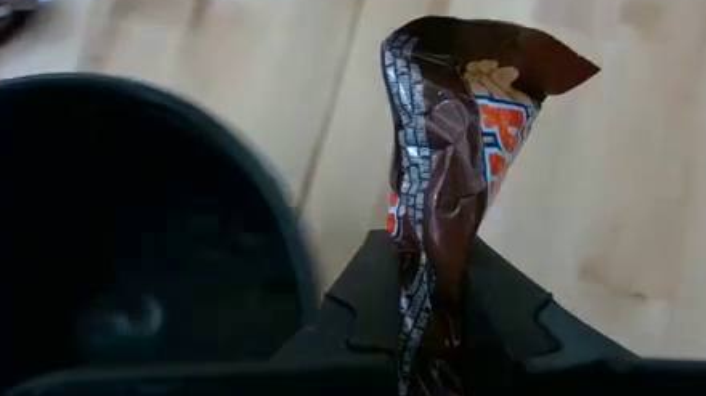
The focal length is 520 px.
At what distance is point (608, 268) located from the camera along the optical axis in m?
0.238

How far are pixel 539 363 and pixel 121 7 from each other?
28.8 centimetres

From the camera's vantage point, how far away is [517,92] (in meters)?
0.101

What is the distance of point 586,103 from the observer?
0.823 ft

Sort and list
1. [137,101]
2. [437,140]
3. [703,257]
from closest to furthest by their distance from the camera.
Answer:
[437,140] < [137,101] < [703,257]

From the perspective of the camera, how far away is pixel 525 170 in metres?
0.248

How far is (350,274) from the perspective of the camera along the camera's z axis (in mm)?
84

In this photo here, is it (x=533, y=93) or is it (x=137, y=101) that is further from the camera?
(x=137, y=101)

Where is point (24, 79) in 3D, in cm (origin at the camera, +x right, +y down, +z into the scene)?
(-9.1, -3.3, 14.6)

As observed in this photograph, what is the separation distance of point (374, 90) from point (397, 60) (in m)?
0.163

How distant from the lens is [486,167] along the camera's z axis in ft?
0.306

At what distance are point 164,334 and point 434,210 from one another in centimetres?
19.2

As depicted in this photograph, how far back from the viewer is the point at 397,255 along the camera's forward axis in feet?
0.305

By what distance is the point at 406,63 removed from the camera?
9.8cm

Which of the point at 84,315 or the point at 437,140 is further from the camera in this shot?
the point at 84,315

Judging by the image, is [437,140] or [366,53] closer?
[437,140]

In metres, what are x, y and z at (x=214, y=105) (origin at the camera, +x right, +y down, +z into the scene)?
(-0.070, -0.047, 0.264)

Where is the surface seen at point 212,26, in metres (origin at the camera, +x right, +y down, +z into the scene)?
(-0.073, -0.090, 0.270)

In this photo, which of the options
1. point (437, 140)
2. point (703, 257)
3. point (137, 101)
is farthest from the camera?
point (703, 257)

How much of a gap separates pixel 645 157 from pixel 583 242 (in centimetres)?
5.3

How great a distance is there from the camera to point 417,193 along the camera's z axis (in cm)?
9.2

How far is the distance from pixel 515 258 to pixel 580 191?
0.149ft

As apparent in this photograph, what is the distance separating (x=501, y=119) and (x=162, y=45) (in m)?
0.225
